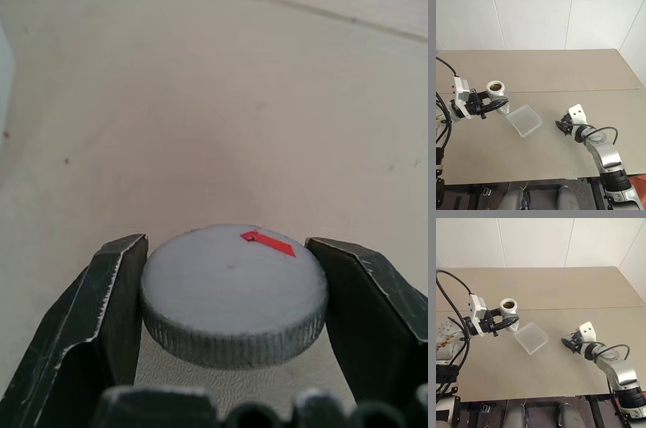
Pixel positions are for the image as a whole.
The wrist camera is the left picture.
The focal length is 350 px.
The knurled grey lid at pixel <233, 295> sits 7.8 centimeters from the camera.
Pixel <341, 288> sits 8.1 centimeters from the camera.
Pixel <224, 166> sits 14.9 centimeters from the camera.
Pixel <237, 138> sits 15.9 centimeters from the camera.
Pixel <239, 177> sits 14.6 centimeters from the camera.
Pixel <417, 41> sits 21.5 centimeters from the camera.
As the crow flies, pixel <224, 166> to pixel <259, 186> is 1.7 centimeters.
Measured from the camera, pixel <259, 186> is 14.4 centimeters away.
